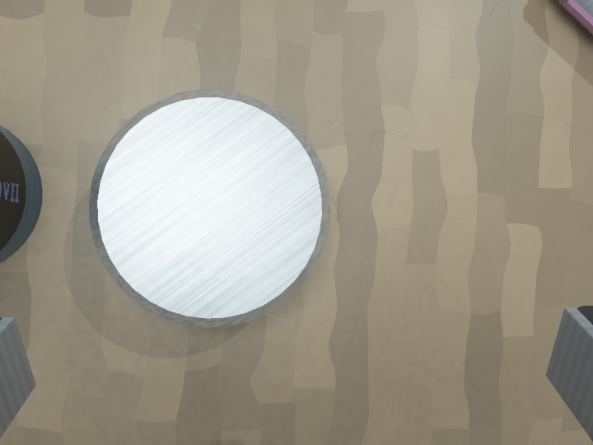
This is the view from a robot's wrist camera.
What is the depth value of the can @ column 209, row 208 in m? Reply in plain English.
0.160 metres from the camera.
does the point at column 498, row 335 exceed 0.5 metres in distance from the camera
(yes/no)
no
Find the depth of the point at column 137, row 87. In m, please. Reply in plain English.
About 0.191 metres from the camera.
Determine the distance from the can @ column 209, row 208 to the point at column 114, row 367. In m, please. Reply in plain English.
Approximately 0.083 metres.
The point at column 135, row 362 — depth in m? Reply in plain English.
It's 0.190 metres away.
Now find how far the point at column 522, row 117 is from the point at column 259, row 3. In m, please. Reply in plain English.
I'd say 0.130 metres.
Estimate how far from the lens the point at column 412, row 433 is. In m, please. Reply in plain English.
Roughly 0.205 metres from the viewpoint.
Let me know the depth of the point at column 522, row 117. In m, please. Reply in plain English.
0.214 metres, roughly.
